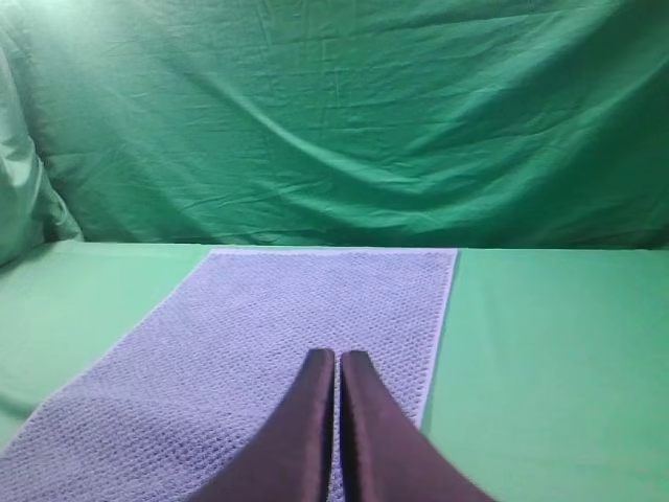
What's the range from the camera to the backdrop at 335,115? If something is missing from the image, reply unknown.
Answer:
about 0.759 meters
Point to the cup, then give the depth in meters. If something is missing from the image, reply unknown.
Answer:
unknown
